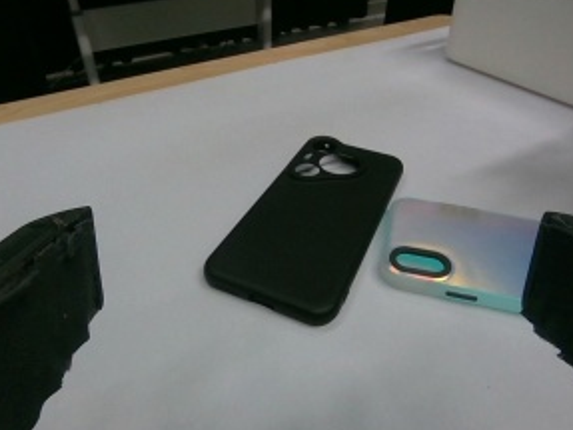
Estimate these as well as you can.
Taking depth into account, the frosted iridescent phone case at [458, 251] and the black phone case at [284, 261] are 3.9 inches apart.
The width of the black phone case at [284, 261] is 2.9 inches.
